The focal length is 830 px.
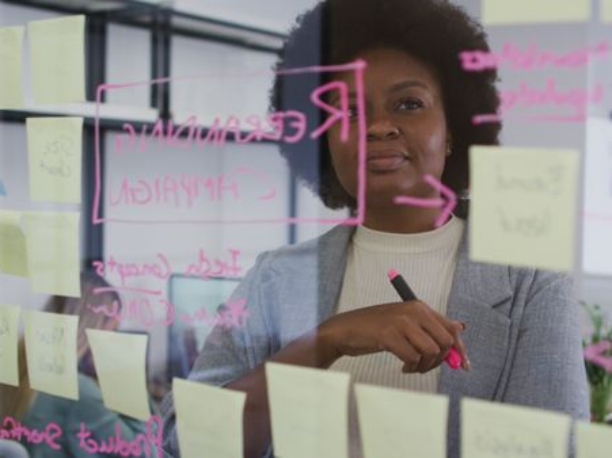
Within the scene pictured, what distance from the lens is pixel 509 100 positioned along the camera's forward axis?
0.77 metres

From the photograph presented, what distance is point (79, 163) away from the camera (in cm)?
108

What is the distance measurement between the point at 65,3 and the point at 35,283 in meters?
0.39

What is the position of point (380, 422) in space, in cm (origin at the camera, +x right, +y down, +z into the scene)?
(8, 20, 86)

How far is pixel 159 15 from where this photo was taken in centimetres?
114

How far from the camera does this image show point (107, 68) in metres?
1.07

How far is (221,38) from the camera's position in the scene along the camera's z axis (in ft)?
3.23

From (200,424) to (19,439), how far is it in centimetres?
36

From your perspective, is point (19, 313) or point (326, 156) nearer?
point (326, 156)

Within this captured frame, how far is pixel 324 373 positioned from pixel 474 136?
0.31 m

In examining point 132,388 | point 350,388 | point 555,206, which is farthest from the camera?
point 132,388

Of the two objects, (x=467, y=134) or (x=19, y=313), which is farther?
(x=19, y=313)

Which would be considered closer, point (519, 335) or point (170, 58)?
point (519, 335)

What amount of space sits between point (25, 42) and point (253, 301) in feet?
1.57

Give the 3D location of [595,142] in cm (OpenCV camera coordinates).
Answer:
(26, -8, 74)

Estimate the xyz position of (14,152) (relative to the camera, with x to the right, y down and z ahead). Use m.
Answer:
(-0.41, -0.11, 1.18)

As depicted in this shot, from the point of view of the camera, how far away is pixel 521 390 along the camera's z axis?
2.67ft

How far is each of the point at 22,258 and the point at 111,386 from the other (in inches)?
9.1

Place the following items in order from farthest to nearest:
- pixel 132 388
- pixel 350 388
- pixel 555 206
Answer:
pixel 132 388 > pixel 350 388 > pixel 555 206

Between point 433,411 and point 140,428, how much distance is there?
440 mm

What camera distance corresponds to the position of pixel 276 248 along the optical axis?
961 millimetres

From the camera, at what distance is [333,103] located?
87cm

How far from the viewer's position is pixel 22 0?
3.81 ft
